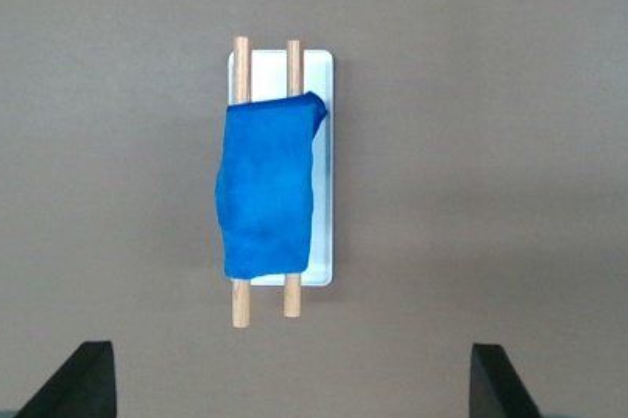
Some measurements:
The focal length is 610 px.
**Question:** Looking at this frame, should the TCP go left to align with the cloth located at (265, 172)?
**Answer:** Yes

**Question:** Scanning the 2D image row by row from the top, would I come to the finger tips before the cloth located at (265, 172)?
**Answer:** No

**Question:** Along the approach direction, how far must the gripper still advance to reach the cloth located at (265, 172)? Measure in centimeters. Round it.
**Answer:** 32 centimeters

